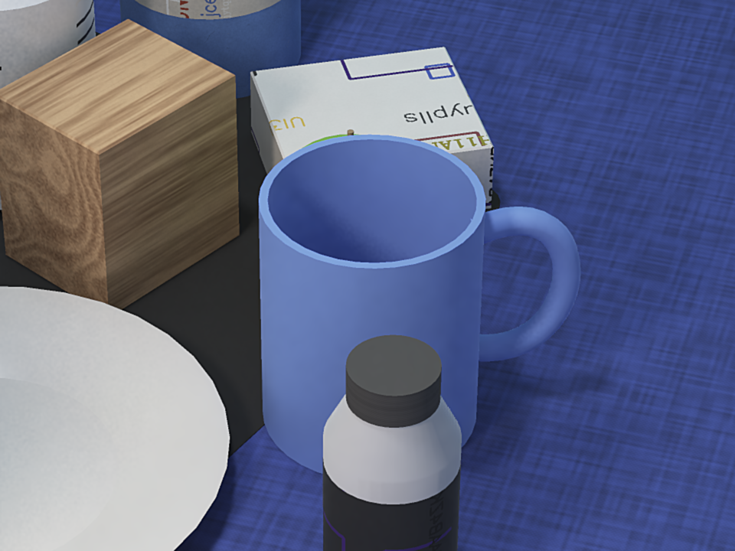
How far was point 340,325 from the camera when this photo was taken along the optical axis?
0.921 metres

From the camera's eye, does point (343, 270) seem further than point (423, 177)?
No

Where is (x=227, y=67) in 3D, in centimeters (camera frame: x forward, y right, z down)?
(113.8, -5.8, -8.6)

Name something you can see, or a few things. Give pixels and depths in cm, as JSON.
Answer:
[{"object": "bottle", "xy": [392, 453], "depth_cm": 86.2}, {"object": "block", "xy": [119, 164], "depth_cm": 99.7}]

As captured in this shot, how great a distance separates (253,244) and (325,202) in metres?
0.100

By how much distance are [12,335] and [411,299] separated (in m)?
0.171

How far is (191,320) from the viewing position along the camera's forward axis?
103.2cm

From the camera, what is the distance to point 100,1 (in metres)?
1.209

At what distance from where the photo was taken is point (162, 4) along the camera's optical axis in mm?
1123

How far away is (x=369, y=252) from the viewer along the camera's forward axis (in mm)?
993

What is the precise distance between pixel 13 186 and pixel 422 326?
7.63 inches

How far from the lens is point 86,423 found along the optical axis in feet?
3.211

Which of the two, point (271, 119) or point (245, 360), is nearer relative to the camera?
point (245, 360)

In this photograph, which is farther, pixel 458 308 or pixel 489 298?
pixel 489 298

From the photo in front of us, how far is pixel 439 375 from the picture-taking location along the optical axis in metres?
0.860

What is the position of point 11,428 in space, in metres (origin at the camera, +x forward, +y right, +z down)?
(0.976, -0.126, 0.054)

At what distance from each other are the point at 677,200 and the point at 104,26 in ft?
0.877

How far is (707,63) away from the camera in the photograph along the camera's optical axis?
1174 mm
